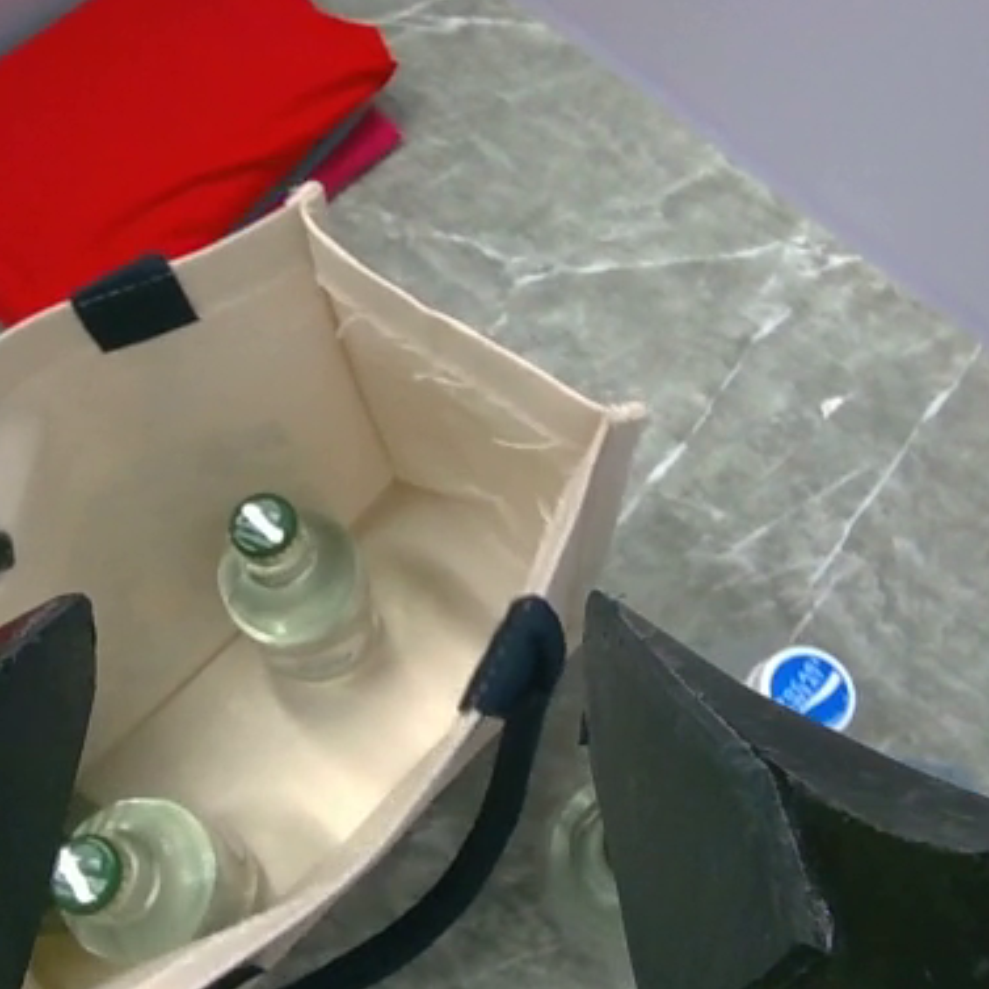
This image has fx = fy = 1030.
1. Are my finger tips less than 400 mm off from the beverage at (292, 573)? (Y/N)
Y
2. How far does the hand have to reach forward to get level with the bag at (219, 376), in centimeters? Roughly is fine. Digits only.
21
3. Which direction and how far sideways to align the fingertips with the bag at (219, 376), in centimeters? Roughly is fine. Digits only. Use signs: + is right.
-5
